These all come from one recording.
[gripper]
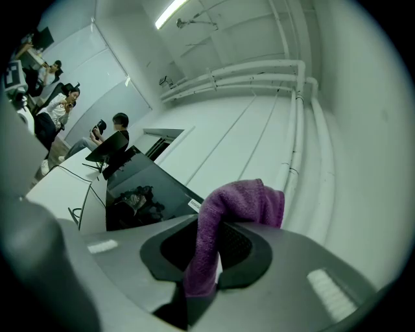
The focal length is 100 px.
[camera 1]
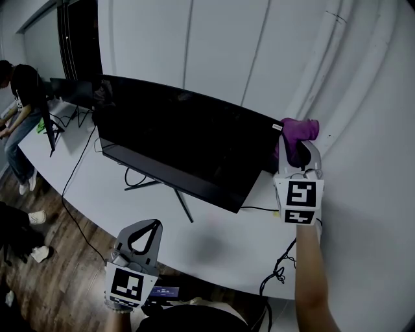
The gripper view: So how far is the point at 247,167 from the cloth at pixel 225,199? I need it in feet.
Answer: roughly 1.8 ft
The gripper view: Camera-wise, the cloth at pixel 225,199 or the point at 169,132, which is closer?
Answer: The cloth at pixel 225,199 is closer to the camera.
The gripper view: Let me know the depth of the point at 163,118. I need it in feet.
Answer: Depth: 7.4 ft.
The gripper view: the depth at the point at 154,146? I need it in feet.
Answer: About 5.8 ft.
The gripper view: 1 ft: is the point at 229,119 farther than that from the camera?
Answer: yes
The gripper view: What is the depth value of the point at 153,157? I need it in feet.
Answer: The point at 153,157 sits about 5.6 ft away.
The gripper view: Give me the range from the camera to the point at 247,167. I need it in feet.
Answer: Around 1.9 ft.
